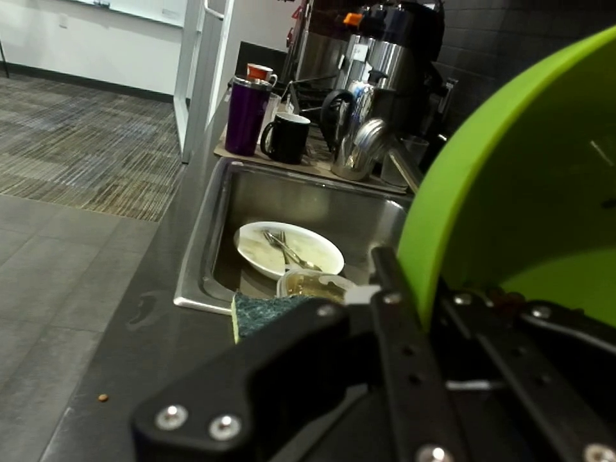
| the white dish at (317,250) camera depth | 37.3 inches |
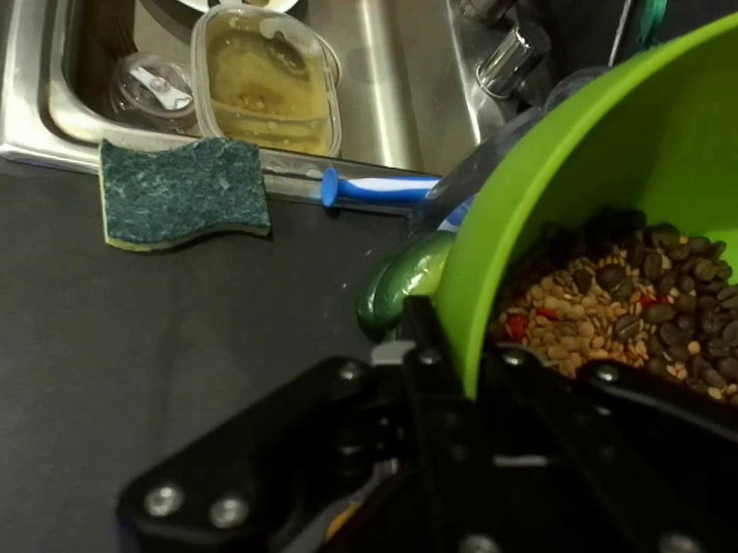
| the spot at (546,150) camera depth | 5.6 inches |
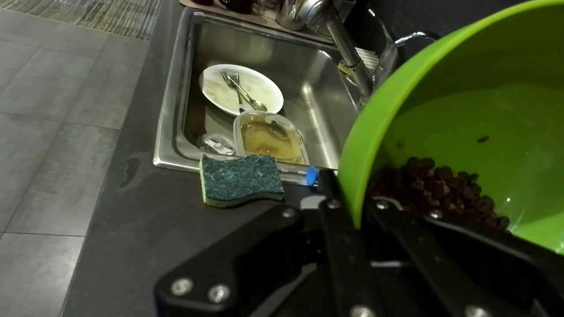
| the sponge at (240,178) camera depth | 17.0 inches |
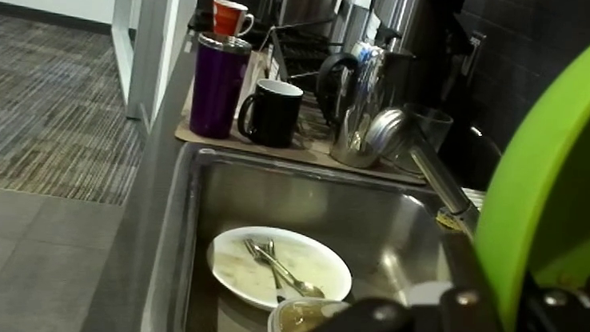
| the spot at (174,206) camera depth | 29.6 inches |
